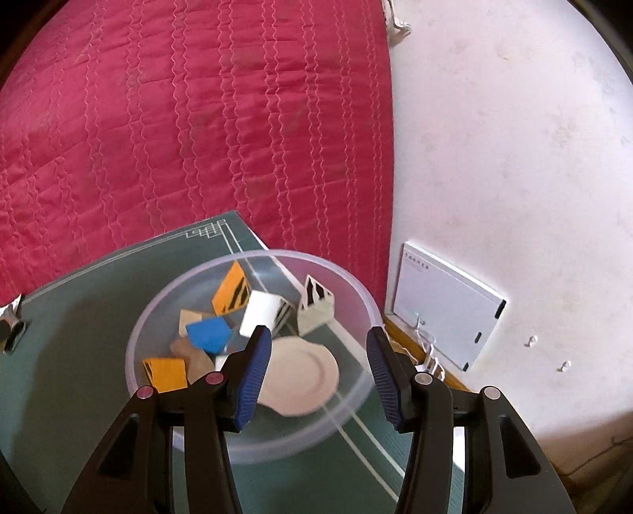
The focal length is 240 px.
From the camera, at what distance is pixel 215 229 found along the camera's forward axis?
430mm

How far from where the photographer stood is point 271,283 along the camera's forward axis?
0.932ft

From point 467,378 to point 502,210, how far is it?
1.918ft

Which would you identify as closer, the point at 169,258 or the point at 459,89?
the point at 169,258

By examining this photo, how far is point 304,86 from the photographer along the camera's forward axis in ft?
1.483

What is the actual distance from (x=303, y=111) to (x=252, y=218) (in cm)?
28.2

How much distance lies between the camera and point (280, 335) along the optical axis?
0.723 feet

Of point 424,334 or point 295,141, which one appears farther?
point 424,334

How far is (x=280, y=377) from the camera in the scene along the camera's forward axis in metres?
0.162

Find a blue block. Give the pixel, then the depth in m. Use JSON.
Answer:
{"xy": [209, 334], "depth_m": 0.195}

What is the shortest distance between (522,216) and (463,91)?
0.340 m

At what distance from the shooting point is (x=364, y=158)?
0.630m

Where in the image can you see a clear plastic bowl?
(347,411)

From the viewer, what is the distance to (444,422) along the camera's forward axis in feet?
0.173

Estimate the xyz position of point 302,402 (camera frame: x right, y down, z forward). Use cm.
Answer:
(-1.0, 8.9, 14.3)

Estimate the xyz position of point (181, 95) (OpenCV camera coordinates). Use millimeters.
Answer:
(-270, -341, 337)

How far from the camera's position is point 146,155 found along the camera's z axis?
35.9 centimetres

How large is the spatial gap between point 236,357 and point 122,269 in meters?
0.396

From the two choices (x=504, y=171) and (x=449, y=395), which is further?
(x=504, y=171)

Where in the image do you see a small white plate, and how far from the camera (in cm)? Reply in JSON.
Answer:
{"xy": [296, 375], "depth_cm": 16.4}

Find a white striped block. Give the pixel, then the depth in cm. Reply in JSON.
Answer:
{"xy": [314, 302], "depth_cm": 21.3}
